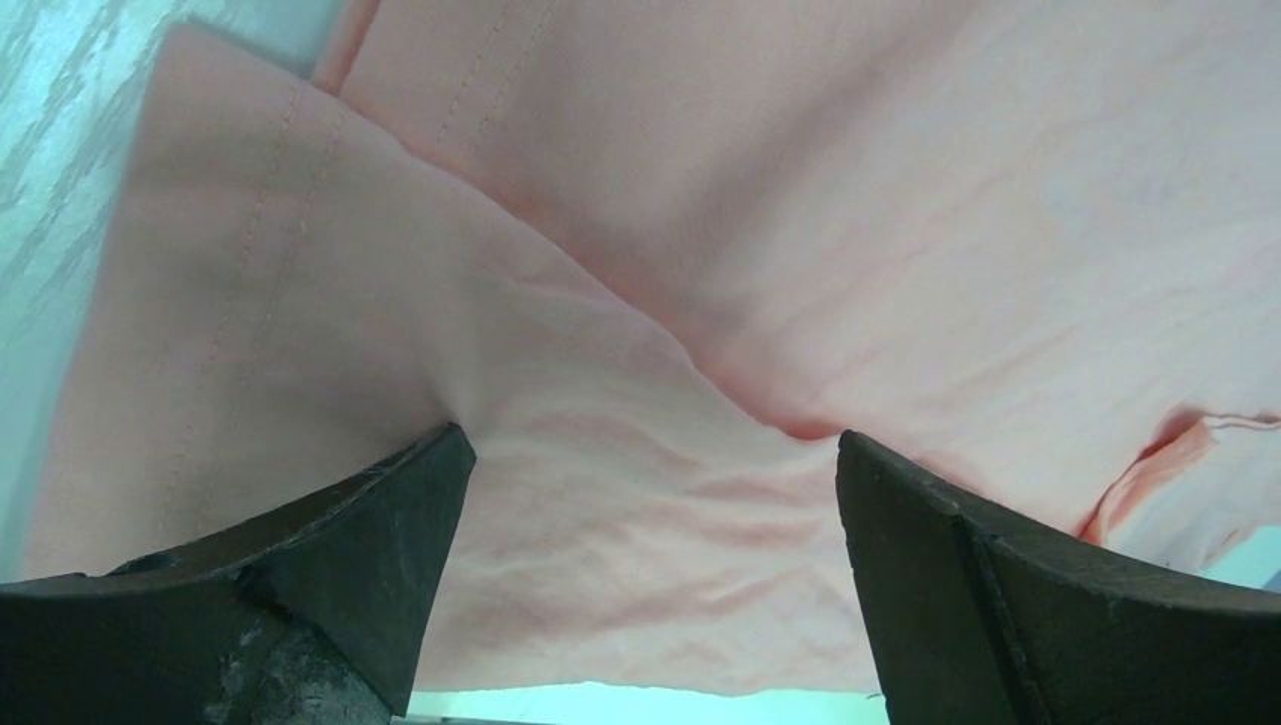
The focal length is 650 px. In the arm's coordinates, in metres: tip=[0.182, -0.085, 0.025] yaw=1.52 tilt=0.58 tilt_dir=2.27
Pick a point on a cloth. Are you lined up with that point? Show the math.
Cloth: pixel (756, 227)
Spot straight below the gripper: (615, 406)
Error right in the picture ≈ 0.038 m
Error up in the picture ≈ 0.041 m
Picture right, in the arm's axes = (cos(yaw), sin(yaw)) = (cos(1.52), sin(1.52)) = (0.051, 0.999)
Picture up, in the arm's axes = (-sin(yaw), cos(yaw)) = (-0.999, 0.051)
Move = error right × picture right + error up × picture up = 0.038 × (0.051, 0.999) + 0.041 × (-0.999, 0.051) = (-0.039, 0.040) m
Target = tip + move = (0.182, -0.085) + (-0.039, 0.040) = (0.143, -0.045) m
Distance to move = √((-0.039)² + 0.040²) = 0.056 m
Lined up (within 0.02 m)? 0.056 ≥ 0.02, so no
